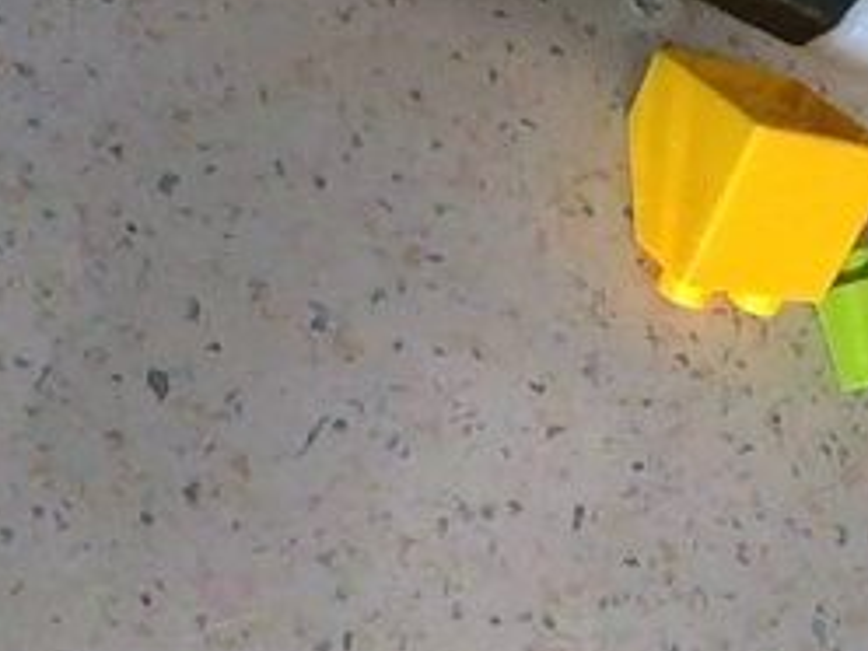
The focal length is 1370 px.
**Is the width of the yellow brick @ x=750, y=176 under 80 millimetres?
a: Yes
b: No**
a

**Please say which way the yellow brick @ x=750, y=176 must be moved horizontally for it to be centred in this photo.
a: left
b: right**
a

